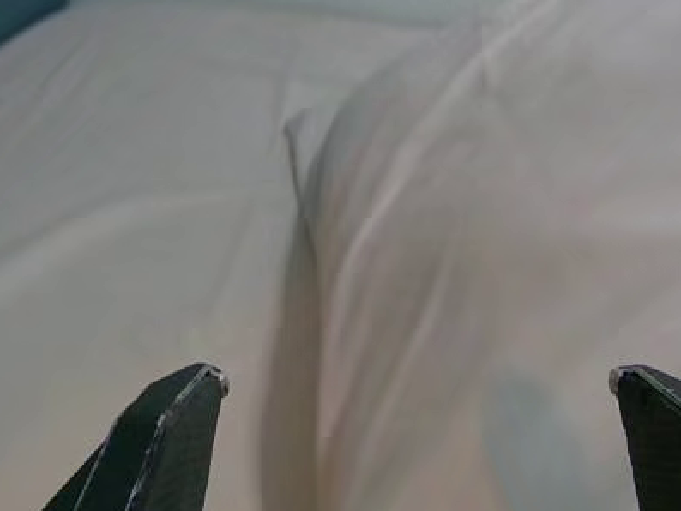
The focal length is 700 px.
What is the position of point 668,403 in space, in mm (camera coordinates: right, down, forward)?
(44, 20, 92)

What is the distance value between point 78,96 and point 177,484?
78.7cm

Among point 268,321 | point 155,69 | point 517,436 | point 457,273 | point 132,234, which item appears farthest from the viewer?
point 155,69

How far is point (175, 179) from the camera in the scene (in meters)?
0.64

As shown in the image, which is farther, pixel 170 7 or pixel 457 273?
pixel 170 7

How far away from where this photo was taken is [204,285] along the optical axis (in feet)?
1.69

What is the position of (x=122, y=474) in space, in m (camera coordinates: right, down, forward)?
(-0.024, 0.024, 0.077)

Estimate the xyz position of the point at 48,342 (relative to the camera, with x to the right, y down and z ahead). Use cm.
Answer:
(-19.5, 5.8, 47.4)

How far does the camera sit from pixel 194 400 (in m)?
0.10

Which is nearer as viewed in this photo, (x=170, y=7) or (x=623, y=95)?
(x=623, y=95)

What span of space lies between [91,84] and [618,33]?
0.64 meters

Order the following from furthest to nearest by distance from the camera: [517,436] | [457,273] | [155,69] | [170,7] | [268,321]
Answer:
[170,7]
[155,69]
[268,321]
[457,273]
[517,436]

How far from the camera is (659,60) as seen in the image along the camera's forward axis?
295mm

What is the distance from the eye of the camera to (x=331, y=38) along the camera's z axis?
899 millimetres

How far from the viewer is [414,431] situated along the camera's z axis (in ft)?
0.73

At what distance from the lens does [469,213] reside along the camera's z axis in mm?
278

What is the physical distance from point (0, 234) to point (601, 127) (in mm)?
485

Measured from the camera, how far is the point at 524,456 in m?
0.19

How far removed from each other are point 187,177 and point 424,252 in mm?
407

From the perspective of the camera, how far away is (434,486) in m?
0.20

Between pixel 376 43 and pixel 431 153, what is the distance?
591 mm

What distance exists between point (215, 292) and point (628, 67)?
31.9 centimetres
